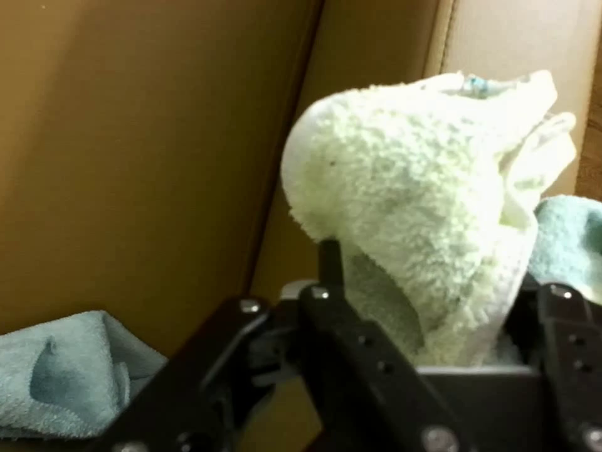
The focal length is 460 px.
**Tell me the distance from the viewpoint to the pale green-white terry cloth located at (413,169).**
5.0 in.

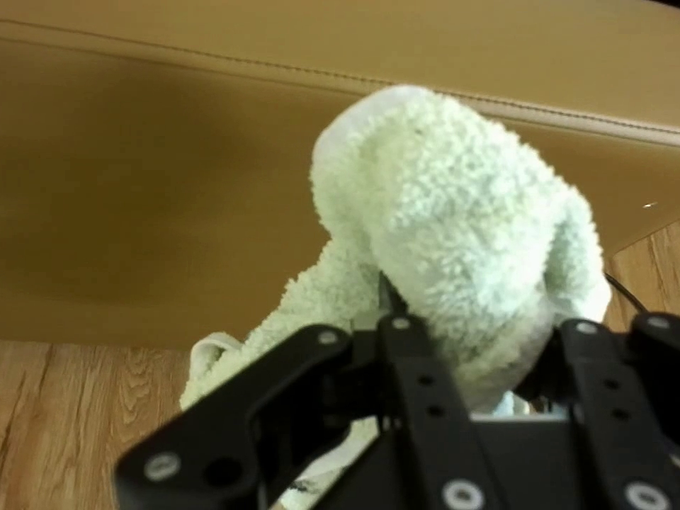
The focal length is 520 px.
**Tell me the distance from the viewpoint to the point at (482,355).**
5.1 in.

